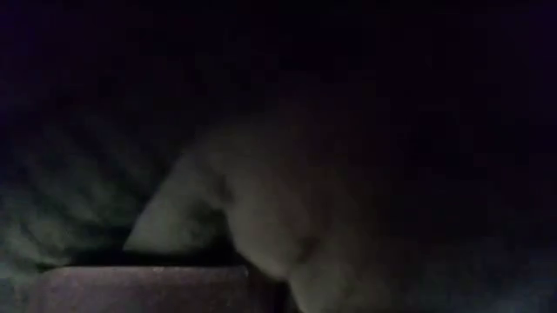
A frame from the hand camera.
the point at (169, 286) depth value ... 34 mm
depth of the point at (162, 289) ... 34 mm
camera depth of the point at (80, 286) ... 34 mm
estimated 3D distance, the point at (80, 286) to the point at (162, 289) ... 10 mm
